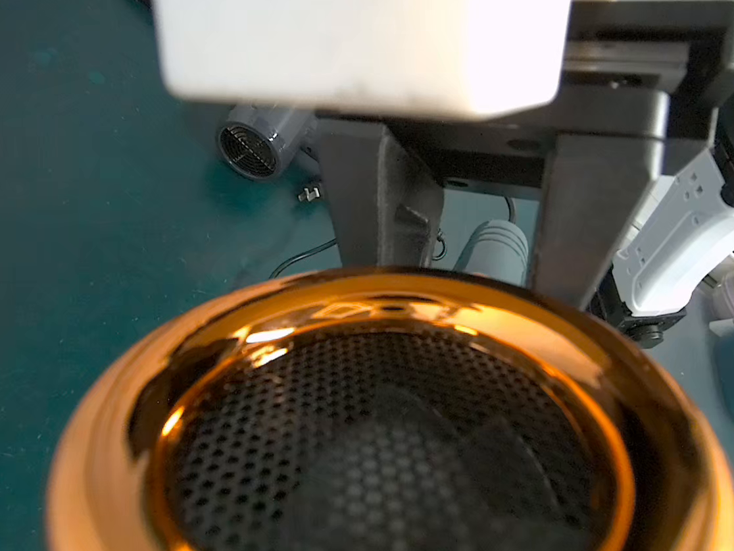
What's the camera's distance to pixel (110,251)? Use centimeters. 36cm
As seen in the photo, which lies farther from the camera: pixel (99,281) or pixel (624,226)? pixel (99,281)
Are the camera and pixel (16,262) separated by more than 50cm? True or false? false
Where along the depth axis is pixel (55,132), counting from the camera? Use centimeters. 37cm
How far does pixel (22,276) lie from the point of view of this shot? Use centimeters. 32cm
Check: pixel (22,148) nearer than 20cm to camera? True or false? false
